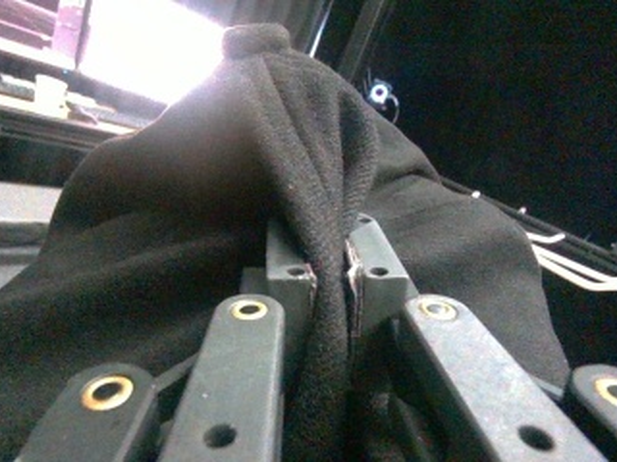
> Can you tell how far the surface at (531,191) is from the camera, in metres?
The surface at (531,191) sits about 1.471 metres away.
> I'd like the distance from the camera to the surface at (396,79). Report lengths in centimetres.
Somewhere near 183.0 centimetres.
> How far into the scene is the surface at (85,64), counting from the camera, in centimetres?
That's 146.5 centimetres.
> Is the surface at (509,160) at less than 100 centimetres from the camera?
No.
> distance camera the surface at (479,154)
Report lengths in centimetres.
Roughly 159.3 centimetres.
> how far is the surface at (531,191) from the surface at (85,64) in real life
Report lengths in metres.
Roughly 1.635 metres in a straight line.
